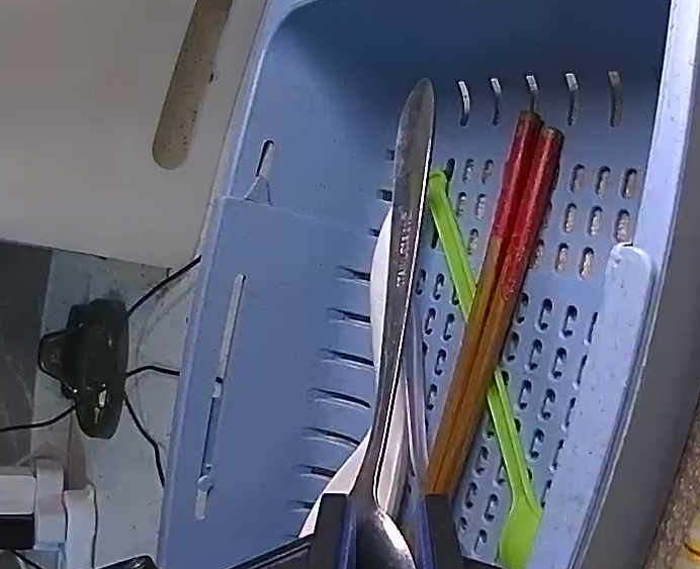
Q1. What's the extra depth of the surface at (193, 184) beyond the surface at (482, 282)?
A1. 21.6 cm

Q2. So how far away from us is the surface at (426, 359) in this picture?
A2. 23.9 cm

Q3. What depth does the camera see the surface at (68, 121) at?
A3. 37.6 cm

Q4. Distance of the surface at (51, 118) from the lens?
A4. 37.0 cm

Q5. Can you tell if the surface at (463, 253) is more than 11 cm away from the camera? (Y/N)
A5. Y

